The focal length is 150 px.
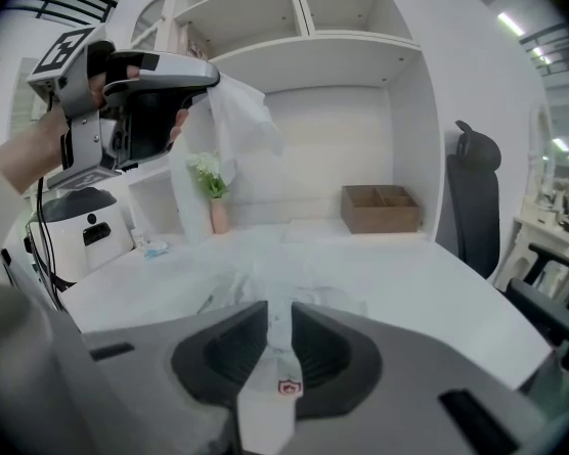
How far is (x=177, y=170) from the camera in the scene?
0.378 metres

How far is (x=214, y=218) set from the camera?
0.528 meters

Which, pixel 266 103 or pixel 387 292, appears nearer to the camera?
pixel 387 292

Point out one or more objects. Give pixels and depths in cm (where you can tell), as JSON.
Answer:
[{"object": "wipe", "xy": [236, 122]}, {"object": "pack", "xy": [270, 265], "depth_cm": 31.5}]

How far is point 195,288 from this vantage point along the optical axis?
0.255 metres

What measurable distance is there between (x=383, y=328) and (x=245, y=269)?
0.926 ft

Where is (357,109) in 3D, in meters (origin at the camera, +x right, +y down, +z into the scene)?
(0.254, -0.411, 0.432)

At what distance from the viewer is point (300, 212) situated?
58.9cm

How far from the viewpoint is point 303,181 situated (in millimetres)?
551

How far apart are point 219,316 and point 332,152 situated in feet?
1.856

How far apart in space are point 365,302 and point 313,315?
150 millimetres

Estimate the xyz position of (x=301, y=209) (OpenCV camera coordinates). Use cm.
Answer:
(6.4, -7.1, 58.5)

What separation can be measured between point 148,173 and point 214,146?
0.884 feet

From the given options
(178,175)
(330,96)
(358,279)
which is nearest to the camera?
(358,279)

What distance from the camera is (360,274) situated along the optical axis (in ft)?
0.816

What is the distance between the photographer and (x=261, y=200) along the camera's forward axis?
1.975ft

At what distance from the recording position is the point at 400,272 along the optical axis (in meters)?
0.234

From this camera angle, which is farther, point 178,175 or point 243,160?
point 243,160
